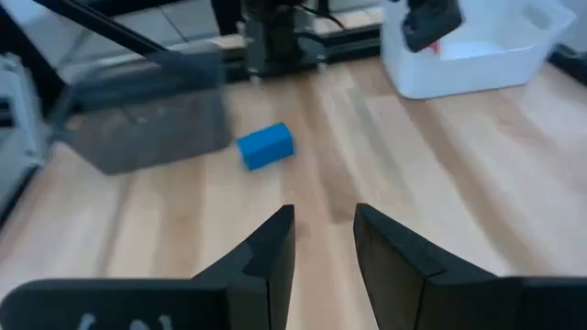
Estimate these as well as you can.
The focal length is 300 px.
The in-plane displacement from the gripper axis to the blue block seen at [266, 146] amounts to 0.05m left and 0.04m down.
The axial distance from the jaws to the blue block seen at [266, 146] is 0.23m.
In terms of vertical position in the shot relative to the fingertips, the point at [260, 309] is further down.
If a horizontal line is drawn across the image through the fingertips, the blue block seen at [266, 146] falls above it.
